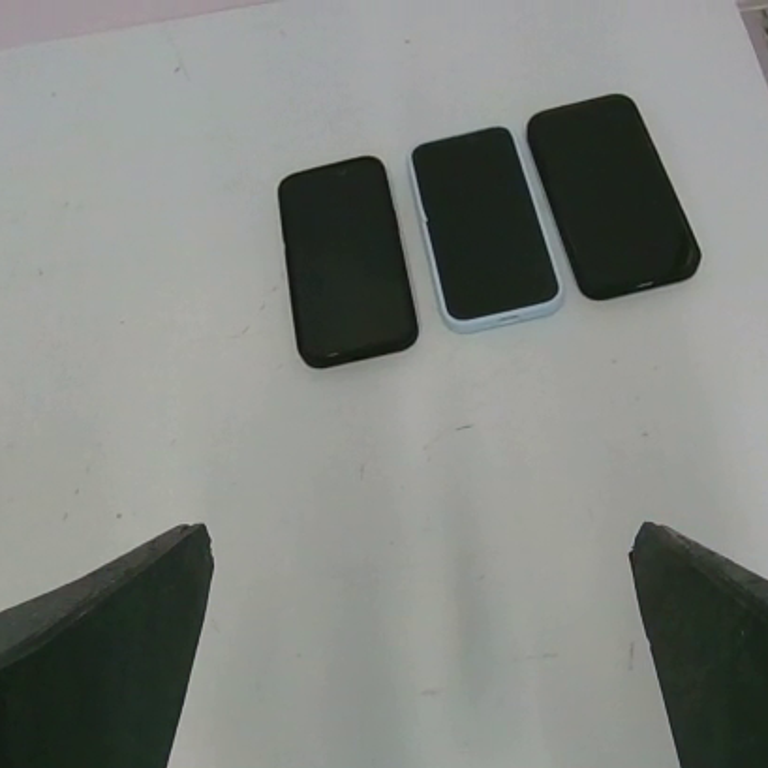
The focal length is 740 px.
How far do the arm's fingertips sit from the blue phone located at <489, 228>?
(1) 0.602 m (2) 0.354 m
2
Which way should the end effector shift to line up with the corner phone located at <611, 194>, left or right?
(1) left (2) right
2
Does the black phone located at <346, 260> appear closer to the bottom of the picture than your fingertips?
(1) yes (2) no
2
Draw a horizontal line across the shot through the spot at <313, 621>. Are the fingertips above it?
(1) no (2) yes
2
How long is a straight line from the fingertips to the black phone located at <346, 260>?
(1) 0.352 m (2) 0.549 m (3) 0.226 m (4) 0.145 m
1
